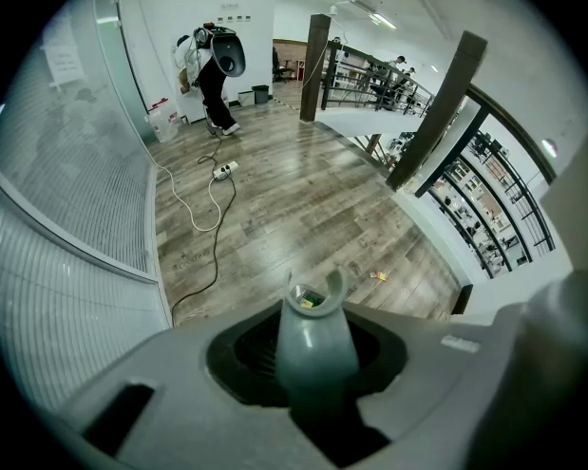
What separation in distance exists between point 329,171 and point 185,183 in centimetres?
127.4

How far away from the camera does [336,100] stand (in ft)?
5.244

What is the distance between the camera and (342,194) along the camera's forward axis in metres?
1.063

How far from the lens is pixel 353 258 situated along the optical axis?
0.832 meters

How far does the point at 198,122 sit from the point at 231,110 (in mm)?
592

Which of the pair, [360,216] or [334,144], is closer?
[360,216]

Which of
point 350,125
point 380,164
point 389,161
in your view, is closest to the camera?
point 380,164

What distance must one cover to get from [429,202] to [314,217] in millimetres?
1104

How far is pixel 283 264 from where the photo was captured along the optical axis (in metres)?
0.801

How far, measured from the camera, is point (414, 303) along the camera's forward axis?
705mm

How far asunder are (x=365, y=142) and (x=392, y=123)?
847 millimetres

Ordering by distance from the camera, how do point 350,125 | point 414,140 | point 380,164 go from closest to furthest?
point 414,140 < point 380,164 < point 350,125

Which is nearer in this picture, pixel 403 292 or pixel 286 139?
pixel 403 292

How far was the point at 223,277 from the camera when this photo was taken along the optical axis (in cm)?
74.9

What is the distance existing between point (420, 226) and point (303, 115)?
1945 mm

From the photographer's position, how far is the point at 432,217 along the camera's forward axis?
0.906 metres

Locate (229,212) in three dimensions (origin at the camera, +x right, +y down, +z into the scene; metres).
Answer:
(-0.445, -0.155, 0.940)

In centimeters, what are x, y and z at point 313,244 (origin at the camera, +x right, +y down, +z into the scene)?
(12.1, 5.8, 86.3)

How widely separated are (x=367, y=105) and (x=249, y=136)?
2.760 m

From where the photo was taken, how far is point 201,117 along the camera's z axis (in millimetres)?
1689

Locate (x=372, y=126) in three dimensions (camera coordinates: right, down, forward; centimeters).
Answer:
(160.9, -223.6, 228.8)

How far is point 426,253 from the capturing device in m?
0.861
